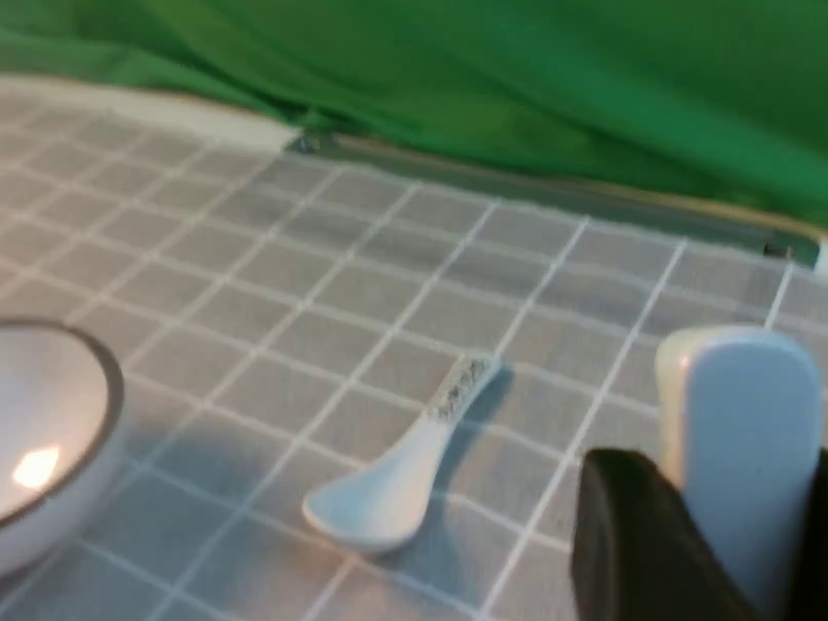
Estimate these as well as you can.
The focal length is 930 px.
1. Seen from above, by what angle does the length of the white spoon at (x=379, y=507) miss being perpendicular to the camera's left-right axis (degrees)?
38
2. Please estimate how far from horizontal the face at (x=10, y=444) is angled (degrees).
17
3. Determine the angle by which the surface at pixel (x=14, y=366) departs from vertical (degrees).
41
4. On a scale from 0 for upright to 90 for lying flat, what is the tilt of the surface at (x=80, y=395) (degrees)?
44
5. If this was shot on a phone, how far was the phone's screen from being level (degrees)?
51
